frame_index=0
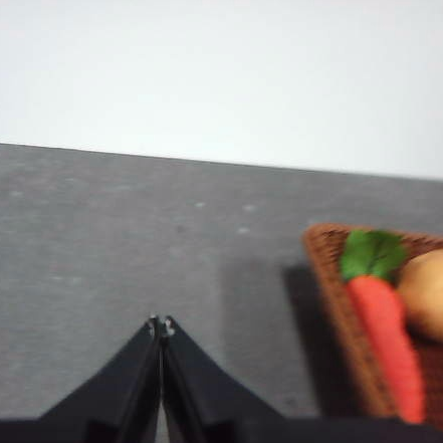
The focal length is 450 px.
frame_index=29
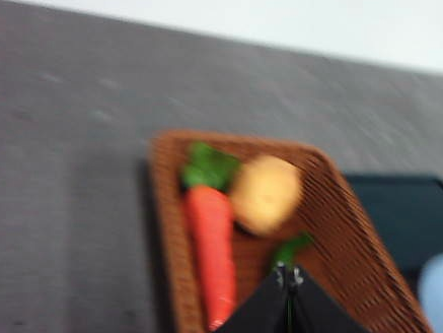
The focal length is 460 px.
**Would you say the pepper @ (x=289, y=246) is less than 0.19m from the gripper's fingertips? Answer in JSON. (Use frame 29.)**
{"value": false}

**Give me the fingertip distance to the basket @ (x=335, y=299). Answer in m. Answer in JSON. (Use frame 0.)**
{"value_m": 0.207}

